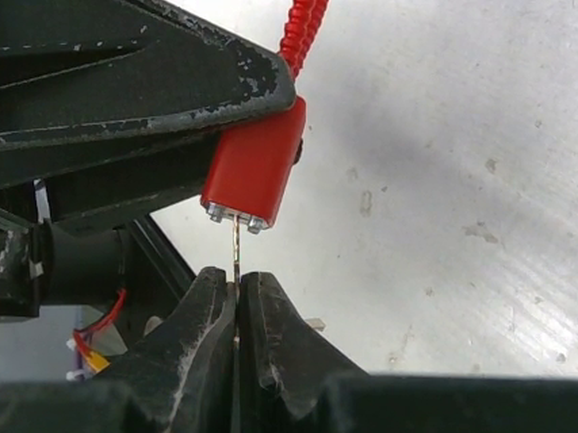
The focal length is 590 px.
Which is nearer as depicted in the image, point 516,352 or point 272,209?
point 272,209

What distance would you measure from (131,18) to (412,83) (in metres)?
0.16

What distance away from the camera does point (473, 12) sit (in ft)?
0.81

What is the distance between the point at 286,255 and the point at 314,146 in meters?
0.06

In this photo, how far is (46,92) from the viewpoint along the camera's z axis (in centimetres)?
13.2

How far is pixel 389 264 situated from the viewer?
26.6 cm

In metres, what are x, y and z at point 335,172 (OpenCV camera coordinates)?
(0.022, -0.022, 0.294)

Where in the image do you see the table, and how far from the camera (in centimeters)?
(559, 156), 21.5 centimeters

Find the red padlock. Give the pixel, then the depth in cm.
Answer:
(257, 171), 13.7 cm

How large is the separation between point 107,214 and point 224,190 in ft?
0.18

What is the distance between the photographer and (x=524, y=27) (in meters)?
0.23

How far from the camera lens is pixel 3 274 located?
346 millimetres

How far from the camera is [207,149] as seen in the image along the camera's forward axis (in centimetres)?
16.6

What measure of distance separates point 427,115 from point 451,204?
1.62 inches

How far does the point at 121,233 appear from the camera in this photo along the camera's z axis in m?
0.43

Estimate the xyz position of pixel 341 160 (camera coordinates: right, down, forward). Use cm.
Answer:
(2.6, -2.8, 29.2)

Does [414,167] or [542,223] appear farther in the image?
[414,167]

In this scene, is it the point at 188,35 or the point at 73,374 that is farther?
the point at 73,374

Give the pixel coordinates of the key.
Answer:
(236, 249)

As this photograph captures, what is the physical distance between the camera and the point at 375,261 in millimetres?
272
